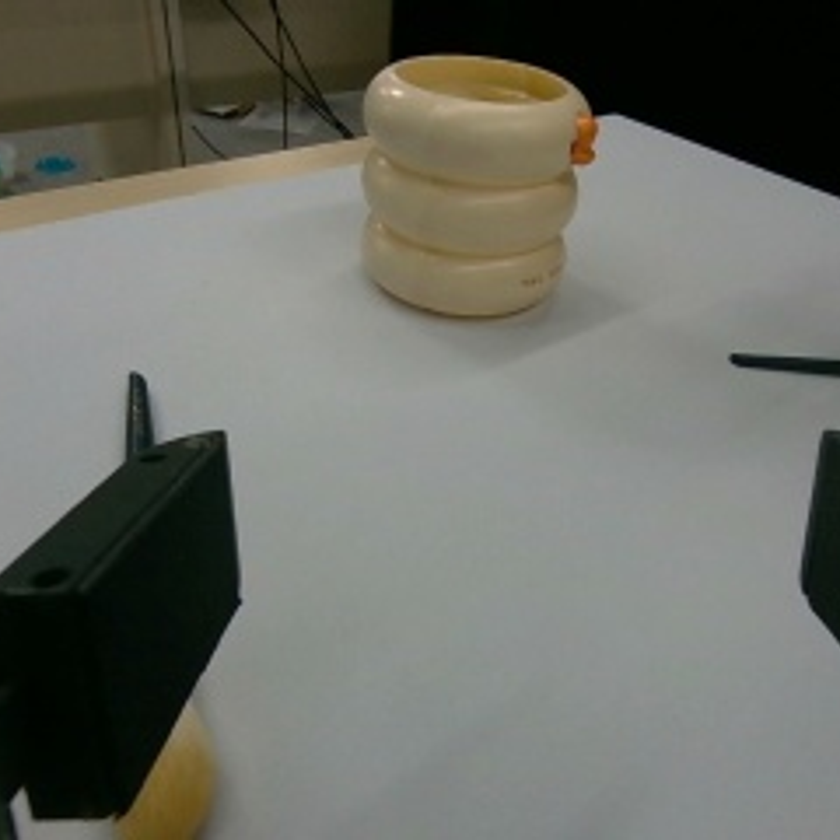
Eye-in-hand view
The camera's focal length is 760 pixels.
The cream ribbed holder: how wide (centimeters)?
~9.5 centimeters
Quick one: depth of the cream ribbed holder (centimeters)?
~30.3 centimeters
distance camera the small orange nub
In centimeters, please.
~32.7 centimeters
